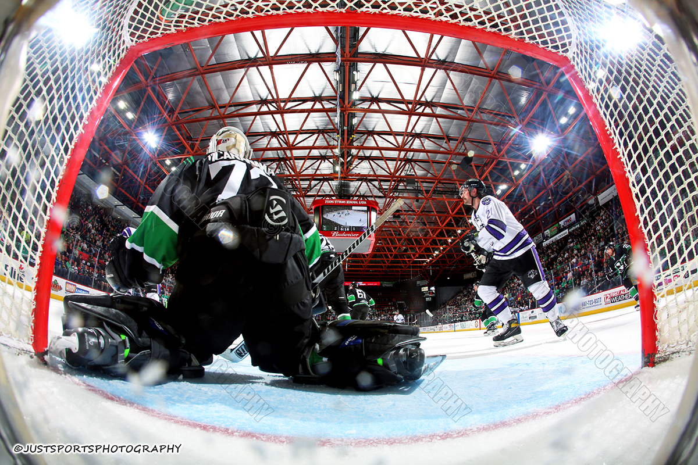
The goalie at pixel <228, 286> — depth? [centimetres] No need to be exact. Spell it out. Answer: one hundred thirty centimetres
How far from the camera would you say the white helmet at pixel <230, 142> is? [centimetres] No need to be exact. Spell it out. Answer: one hundred seventy-four centimetres
